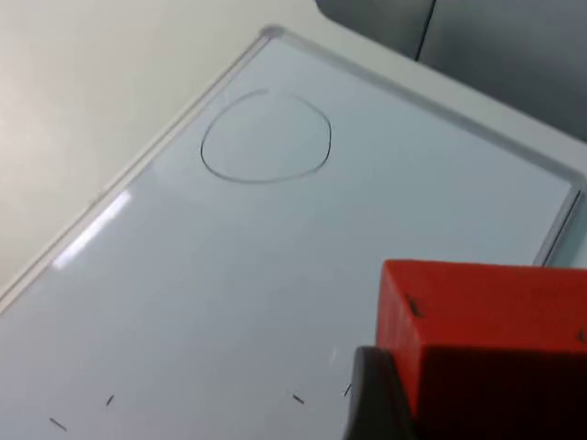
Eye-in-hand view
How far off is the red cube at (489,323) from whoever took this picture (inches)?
3.8 in.
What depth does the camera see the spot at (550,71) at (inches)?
25.5 in.
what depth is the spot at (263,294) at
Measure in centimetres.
50.0 cm.
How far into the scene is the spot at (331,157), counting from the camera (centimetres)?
58.0 cm.
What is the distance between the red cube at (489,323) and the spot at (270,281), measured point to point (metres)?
0.416 m.
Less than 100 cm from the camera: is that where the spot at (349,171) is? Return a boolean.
True
